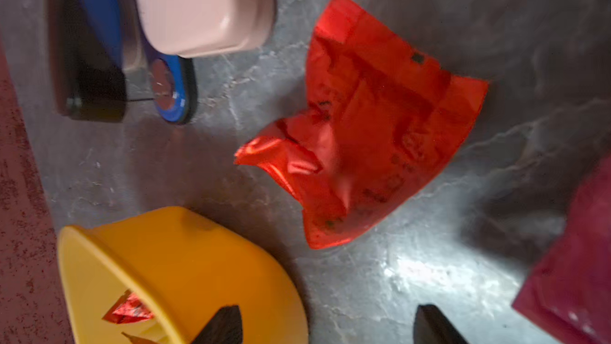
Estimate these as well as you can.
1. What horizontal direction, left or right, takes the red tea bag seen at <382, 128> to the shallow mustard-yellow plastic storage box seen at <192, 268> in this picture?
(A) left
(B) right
(A) left
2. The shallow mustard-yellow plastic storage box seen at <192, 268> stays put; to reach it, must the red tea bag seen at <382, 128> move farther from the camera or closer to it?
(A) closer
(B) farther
(B) farther
